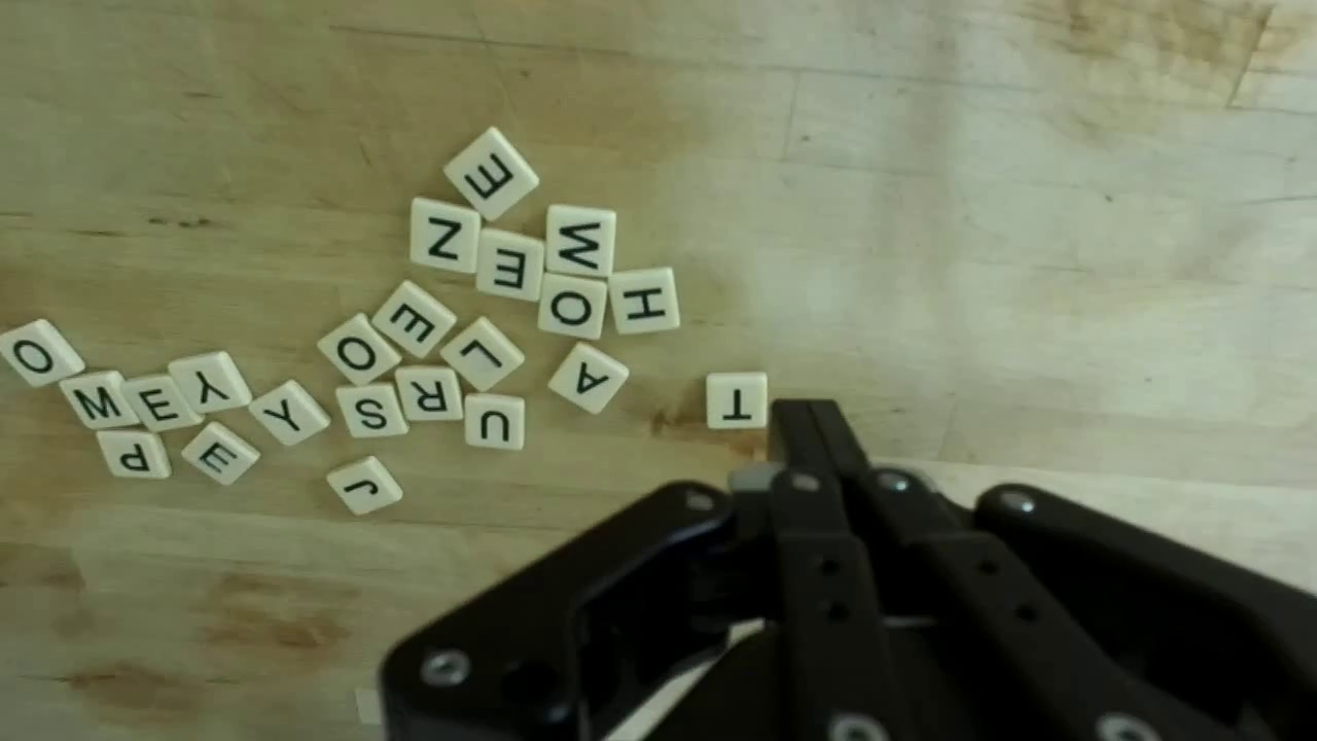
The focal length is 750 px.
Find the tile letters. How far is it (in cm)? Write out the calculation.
Position in the image: (590, 379)
Edges: (563, 361), (614, 395)
Apparent span = sqrt((614 - 563)^2 + (395 - 361)^2) = 61 px
Physical span ≈ 1.9 cm
Distance = focal length * physical span / apparent span = 750 * 1.9 / 61 = 23.4 cm
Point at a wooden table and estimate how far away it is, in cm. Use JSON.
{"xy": [979, 258], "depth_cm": 21.2}
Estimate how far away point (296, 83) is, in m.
0.19
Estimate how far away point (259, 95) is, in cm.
19.4
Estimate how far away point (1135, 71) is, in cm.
18.6
